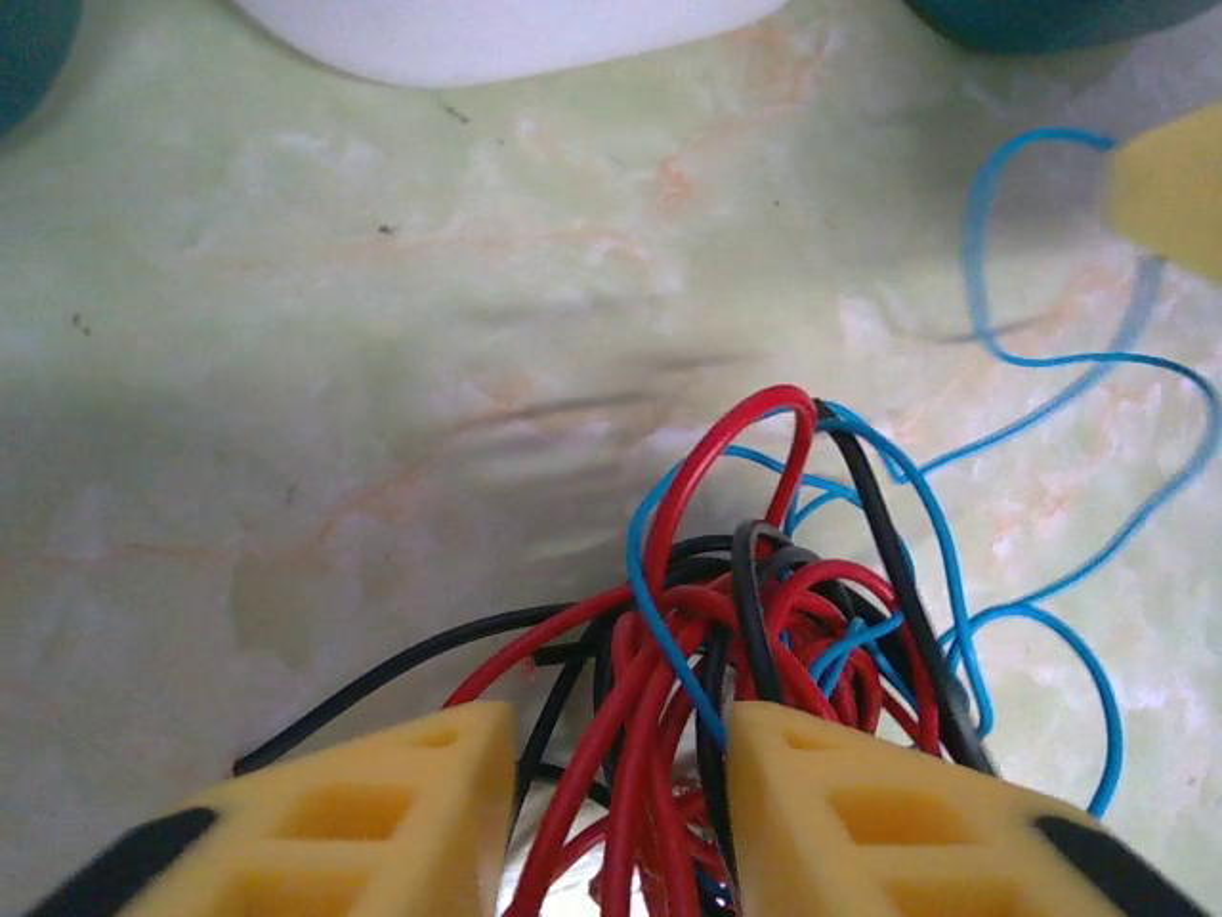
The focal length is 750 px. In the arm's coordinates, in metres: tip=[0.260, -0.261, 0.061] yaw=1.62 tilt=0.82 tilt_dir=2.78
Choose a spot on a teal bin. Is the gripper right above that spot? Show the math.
Teal bin: pixel (1058, 29)
Where the gripper would land: (614, 691)
Gap right in the picture ≈ 0.131 m
Gap up in the picture ≈ 0.163 m
Picture right, in the arm's axes = (cos(yaw), sin(yaw)) = (cos(1.62), sin(1.62)) = (-0.049, 0.999)
Picture up, in the arm's axes = (-sin(yaw), cos(yaw)) = (-0.999, -0.049)
Move = gap right · picture right + gap up · picture up = 0.131 · (-0.049, 0.999) + 0.163 · (-0.999, -0.049) = (-0.169, 0.123) m
New position = tip + move = (0.260, -0.261) + (-0.169, 0.123) = (0.091, -0.138) m
Length of the move = √((-0.169)² + 0.123²) = 0.209 m
Lined up (within 0.02 m)? 0.209 ≥ 0.02, so no
